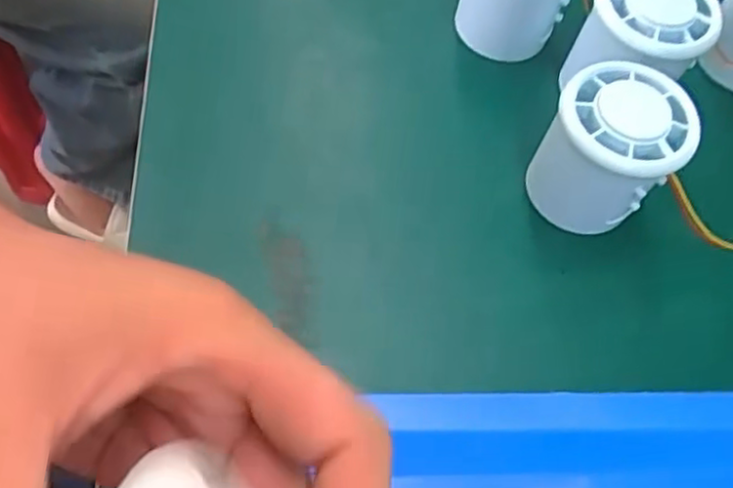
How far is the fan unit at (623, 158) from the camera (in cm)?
30.9
